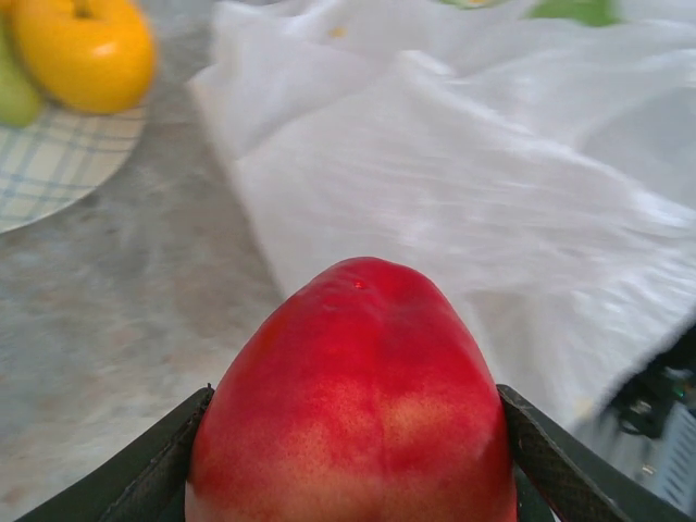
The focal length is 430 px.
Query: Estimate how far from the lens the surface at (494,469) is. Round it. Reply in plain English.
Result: That's 7 centimetres.
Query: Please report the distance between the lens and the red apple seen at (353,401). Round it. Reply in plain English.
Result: About 7 centimetres from the camera.
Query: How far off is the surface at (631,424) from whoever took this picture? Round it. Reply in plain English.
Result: It's 38 centimetres away.
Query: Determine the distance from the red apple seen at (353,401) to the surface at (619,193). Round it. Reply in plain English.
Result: The distance is about 11 centimetres.
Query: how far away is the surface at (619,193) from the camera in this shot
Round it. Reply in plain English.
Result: I'd say 13 centimetres.
